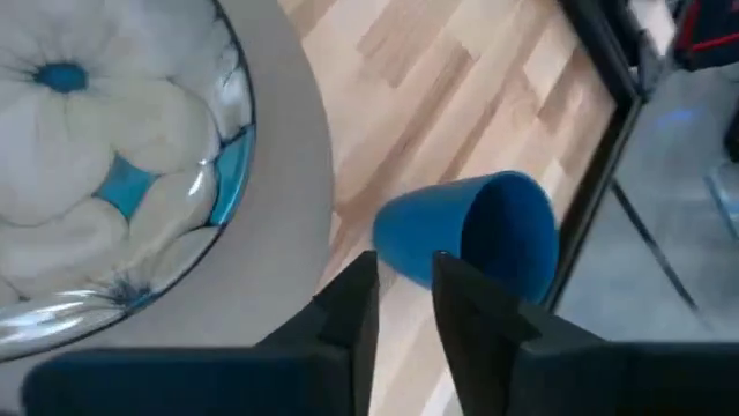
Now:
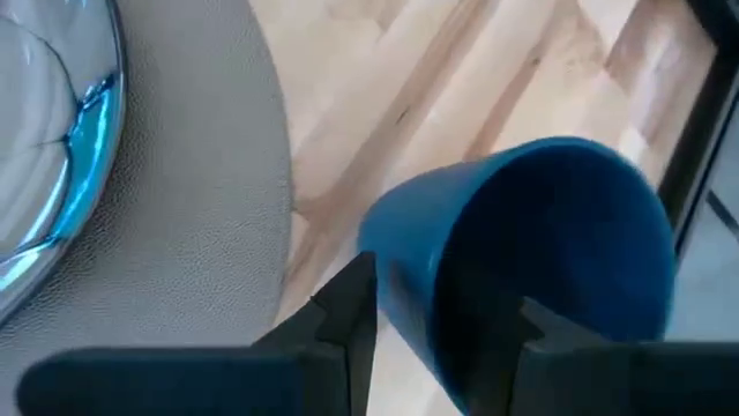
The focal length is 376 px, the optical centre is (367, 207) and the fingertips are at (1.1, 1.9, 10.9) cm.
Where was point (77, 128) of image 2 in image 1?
[222, 157]
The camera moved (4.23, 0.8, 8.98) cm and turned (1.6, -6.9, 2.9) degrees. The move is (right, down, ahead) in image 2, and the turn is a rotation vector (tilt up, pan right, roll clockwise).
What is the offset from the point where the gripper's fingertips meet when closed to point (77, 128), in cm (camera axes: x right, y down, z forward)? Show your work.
Same point in image 1: (222, 157)
Lens distortion: small
With the camera's turn undone = (222, 157) rotated by (-1.6, 6.9, -2.9) degrees = (270, 175)
Parallax in x = 270 - 77 = 193 px
Pixels from centre = 270 - 367 = -97 px
Depth = (focal length * move right - pixels from centre * move ahead) / parallax = (376 * 4.23 - (-97) * 8.98) / 193 = (1590.48 - (-871.06)) / 193 = 2461.54 / 193 = 12.8 cm
Right of the camera = (x - centre x) * depth / focal length = (77 - 367) * 12.8 / 376 = -9.9 cm
Down from the camera = (y - centre y) * depth / focal length = (128 - 207) * 12.8 / 376 = -2.7 cm
From the fingertips = (right, down, depth) - fingertips = (-9.9, -2.7, 12.8) - (1.1, 1.9, 10.9) = (-11.0, -4.6, 1.9) cm
Would closing now pinch that exact spot? no
